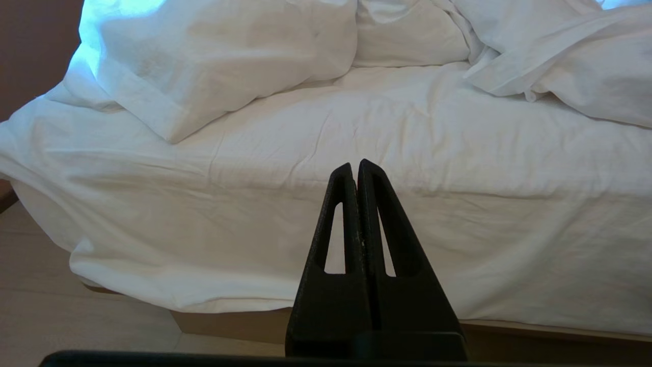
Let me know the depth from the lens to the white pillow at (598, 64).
411 millimeters

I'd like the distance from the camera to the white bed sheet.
392 millimeters

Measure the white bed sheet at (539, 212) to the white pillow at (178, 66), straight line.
491 millimeters

